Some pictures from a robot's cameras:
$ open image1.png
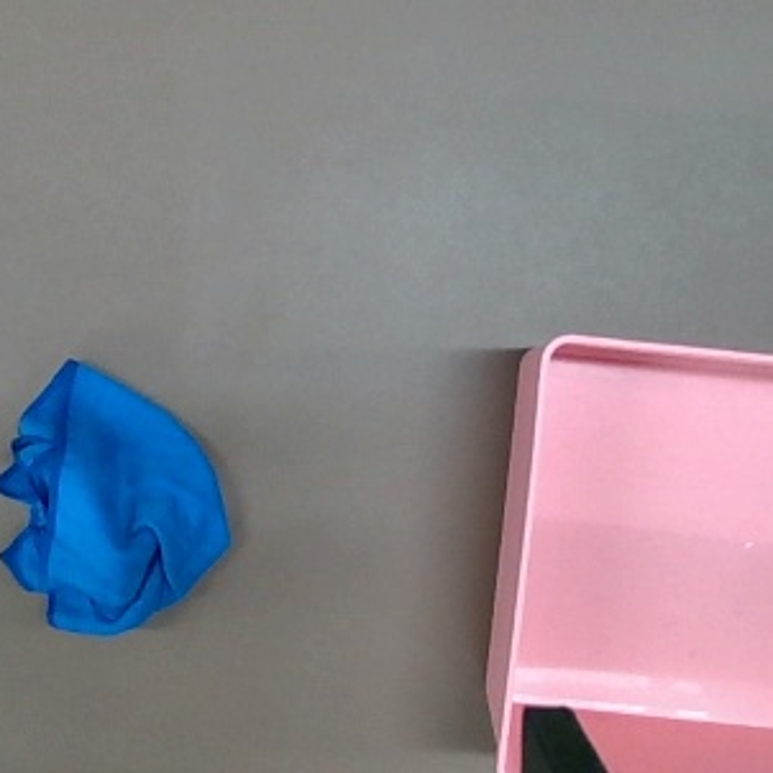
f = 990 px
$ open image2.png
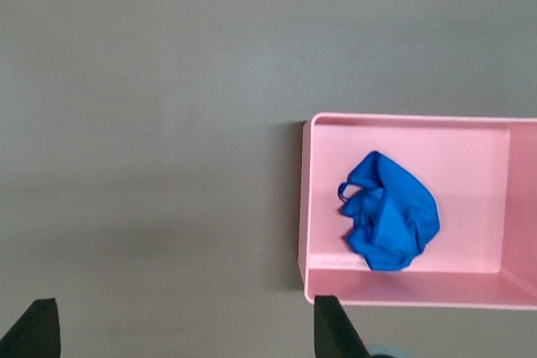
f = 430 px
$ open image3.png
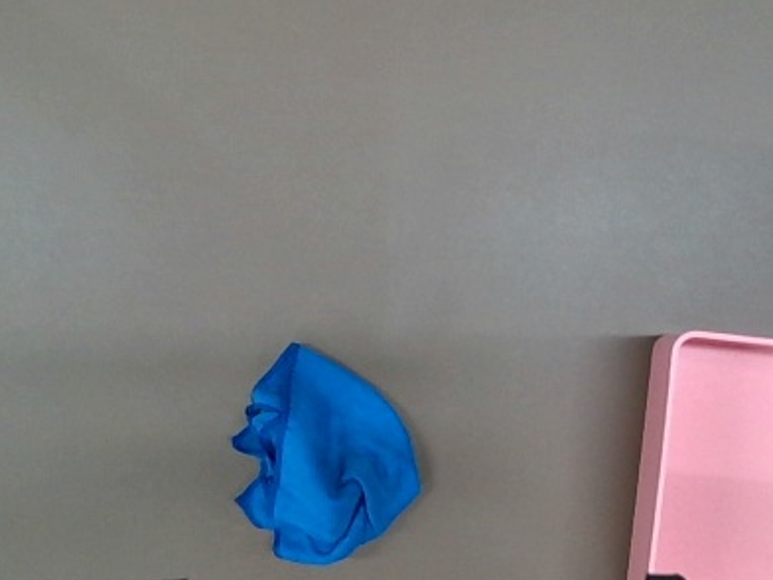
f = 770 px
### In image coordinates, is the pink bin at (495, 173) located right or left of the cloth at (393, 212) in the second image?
right

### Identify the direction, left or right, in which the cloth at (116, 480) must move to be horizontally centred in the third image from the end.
right

